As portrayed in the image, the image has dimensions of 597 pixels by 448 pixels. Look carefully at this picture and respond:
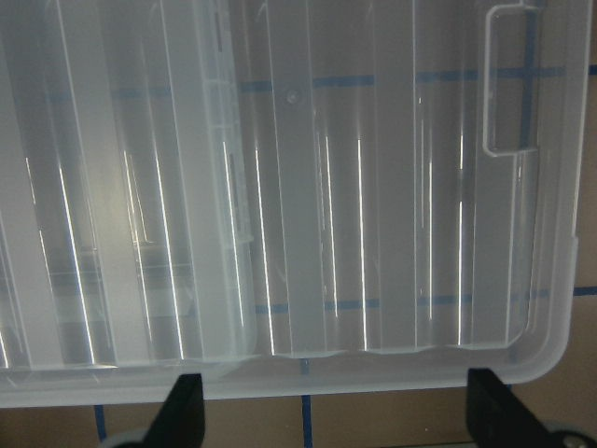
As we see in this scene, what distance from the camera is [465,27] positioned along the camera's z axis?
1.397 ft

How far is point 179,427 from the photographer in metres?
0.118

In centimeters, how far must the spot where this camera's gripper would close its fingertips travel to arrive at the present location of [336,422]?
40.9

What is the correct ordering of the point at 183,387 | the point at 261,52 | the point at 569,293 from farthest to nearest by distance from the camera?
the point at 261,52, the point at 569,293, the point at 183,387

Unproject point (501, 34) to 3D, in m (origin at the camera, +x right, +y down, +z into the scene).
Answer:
(0.198, -0.188, 0.427)

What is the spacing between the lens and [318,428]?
52.6 cm

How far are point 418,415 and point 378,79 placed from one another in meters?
0.393

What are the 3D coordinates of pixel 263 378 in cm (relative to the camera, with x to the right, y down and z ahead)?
(-2.7, 11.2, 31.6)

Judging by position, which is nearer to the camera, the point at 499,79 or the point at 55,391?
the point at 55,391

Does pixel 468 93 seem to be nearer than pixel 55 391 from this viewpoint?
No

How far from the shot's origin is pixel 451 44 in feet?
1.407

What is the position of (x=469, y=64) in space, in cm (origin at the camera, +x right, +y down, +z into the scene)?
(16.9, -15.9, 43.3)

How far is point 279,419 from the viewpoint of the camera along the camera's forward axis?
522 mm

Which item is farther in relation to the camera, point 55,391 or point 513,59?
point 513,59

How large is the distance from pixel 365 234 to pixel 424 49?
19.7 centimetres

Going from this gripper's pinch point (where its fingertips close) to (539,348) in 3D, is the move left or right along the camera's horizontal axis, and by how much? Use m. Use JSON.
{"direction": "right", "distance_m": 0.148}

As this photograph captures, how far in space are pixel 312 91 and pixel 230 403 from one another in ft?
1.210

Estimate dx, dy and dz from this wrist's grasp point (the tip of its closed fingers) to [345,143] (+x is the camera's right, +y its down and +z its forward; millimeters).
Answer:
(35, -141, 289)

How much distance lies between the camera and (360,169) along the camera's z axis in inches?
17.92

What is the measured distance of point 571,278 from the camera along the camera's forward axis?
0.274 metres

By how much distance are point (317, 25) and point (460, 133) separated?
0.592 ft

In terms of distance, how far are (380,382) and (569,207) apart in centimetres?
16.9

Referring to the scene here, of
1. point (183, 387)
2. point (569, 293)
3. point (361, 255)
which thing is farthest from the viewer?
point (361, 255)

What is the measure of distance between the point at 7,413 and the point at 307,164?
462mm

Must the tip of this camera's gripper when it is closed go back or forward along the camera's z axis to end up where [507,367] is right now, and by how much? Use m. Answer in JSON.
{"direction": "forward", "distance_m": 0.133}

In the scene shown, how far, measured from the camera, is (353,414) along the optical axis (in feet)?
1.715

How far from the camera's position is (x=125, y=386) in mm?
325
